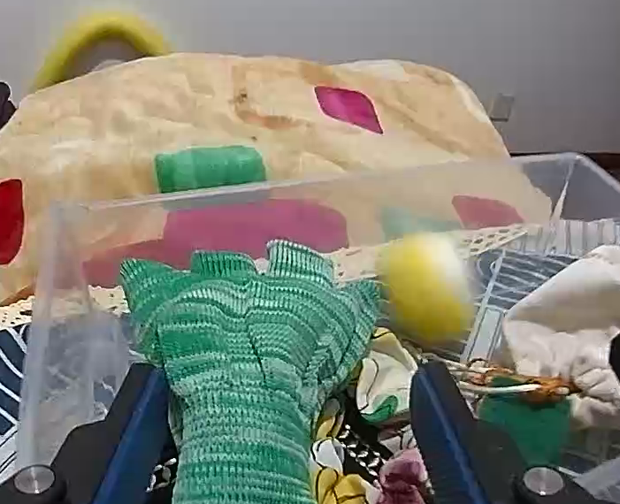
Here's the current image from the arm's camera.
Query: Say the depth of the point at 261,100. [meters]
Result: 0.657 meters
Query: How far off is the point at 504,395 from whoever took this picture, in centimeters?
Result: 17.9 centimeters
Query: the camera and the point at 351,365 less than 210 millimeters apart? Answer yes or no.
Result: yes
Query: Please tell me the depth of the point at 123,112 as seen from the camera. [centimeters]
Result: 58.2 centimeters
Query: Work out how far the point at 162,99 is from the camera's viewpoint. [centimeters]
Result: 60.9 centimeters
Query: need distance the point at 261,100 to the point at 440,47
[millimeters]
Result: 1124 millimeters
